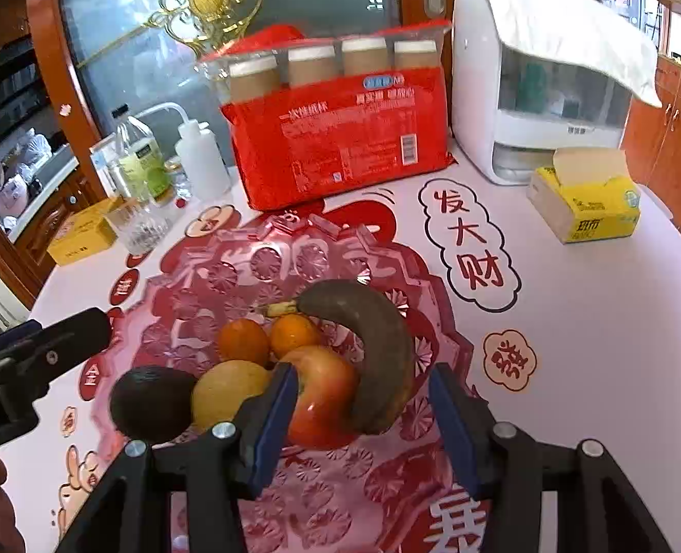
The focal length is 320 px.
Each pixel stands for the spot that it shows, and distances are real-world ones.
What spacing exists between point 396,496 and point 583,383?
190 mm

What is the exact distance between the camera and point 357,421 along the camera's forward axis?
6.14 inches

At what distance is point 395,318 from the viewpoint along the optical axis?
7.61 inches

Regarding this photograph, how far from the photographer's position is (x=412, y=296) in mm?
214

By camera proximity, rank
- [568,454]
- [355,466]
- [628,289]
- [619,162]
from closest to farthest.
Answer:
1. [568,454]
2. [355,466]
3. [628,289]
4. [619,162]

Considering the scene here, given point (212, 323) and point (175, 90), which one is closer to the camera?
point (212, 323)

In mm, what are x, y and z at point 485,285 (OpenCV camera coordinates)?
(139, 8, 279)

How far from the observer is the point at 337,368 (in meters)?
0.18

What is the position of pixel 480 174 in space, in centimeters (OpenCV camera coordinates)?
(20.0, -15.1, 40.5)

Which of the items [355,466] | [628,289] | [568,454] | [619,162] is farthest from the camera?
[619,162]

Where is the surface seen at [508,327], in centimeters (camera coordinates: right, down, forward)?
(14.8, 4.4, 24.5)

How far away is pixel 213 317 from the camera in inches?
10.77

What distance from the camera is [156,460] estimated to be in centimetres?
6.5

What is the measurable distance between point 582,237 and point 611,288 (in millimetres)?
72

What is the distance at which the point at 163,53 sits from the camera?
383 millimetres

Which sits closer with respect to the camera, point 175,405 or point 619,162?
point 175,405

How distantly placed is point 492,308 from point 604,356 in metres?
0.12

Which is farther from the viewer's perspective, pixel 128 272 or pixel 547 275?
pixel 128 272

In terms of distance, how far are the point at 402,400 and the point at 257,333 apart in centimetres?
12.6

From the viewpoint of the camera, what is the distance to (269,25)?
0.38m

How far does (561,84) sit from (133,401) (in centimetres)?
52.5

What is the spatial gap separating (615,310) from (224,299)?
392 millimetres

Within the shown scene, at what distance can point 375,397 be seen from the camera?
0.525 ft
